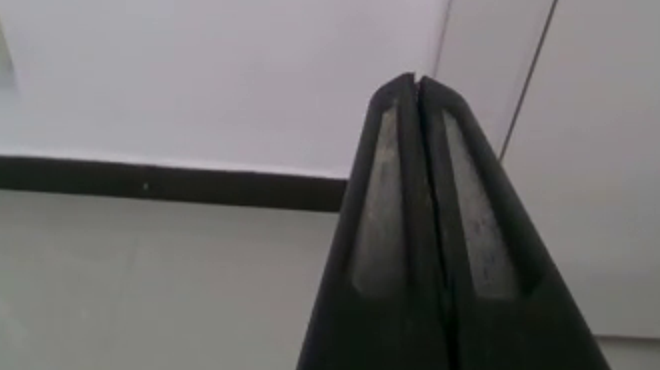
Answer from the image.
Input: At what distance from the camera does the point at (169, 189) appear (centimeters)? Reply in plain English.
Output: The point at (169, 189) lies at roughly 100.4 centimeters from the camera.
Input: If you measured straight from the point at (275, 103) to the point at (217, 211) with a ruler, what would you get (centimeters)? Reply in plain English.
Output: The 3D distance between the point at (275, 103) and the point at (217, 211) comes to 22.1 centimeters.
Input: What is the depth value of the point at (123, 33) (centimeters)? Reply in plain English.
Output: The point at (123, 33) has a depth from the camera of 81.8 centimeters.
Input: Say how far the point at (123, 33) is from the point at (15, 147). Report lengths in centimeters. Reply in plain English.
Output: Measured in 3D, the distance from the point at (123, 33) to the point at (15, 147) is 28.0 centimeters.
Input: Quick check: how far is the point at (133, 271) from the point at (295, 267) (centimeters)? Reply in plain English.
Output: The distance of the point at (133, 271) from the point at (295, 267) is about 23.2 centimeters.
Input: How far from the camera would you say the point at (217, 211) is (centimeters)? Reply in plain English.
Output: From where the picture was taken, the point at (217, 211) is about 102.3 centimeters away.
